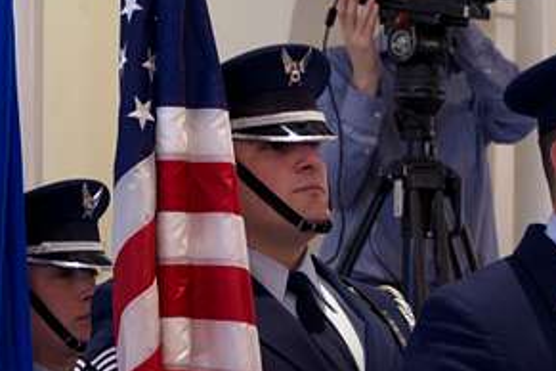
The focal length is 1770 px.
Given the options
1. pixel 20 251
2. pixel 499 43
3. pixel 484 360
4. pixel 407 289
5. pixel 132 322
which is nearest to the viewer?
pixel 484 360

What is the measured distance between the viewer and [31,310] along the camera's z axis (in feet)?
10.2

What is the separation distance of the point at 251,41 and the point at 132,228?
99.3 inches

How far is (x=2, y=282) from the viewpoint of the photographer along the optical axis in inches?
117

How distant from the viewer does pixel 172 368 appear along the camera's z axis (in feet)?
8.53

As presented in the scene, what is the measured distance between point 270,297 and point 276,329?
2.9 inches

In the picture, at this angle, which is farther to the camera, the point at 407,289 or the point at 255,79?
the point at 407,289

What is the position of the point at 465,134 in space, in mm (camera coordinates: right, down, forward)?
(470, -127, 4458)

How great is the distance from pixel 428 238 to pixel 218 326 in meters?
1.50

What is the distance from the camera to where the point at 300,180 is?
2671 mm

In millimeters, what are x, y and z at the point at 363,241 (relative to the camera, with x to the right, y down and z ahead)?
(192, 126, 3965)

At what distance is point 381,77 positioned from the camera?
13.7 ft

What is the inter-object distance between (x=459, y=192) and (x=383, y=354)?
151 cm

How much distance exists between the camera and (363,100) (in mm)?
4109

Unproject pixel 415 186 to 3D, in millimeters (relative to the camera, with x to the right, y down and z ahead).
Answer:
(306, 2, 3941)

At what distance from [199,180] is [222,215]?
0.25 feet

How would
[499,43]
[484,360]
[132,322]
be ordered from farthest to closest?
[499,43] > [132,322] > [484,360]

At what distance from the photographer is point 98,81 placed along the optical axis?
19.0 feet

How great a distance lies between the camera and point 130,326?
255 centimetres

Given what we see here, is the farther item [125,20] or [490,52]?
[490,52]

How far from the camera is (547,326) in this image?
6.73ft

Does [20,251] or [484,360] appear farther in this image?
[20,251]

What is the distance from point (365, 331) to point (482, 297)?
0.61m
